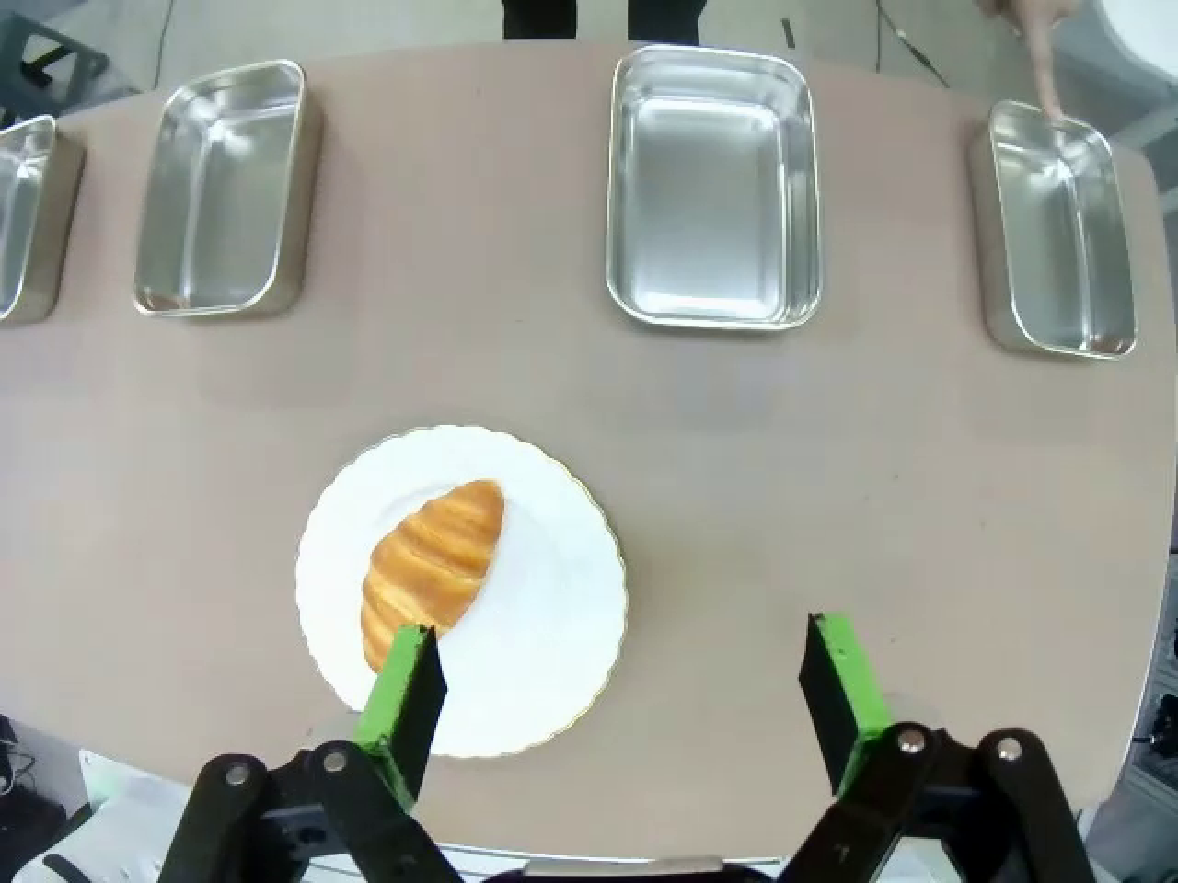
**Question:** Would you mind estimating how wide the bread is, in mm? Roughly is fine.
**Answer:** Approx. 67mm.

**Question:** Can you measure the shiny steel container at x=230, y=184 to the white plate at x=529, y=653, in mm? Roughly is fine.
**Answer:** Approx. 409mm.

**Question:** From where this photo was taken, how far away is the shiny steel container at x=230, y=184, in mm? Roughly is fine.
**Answer:** Approx. 425mm.

**Question:** What is the depth value of the bread, in mm? Roughly is fine.
**Answer:** Approx. 383mm.

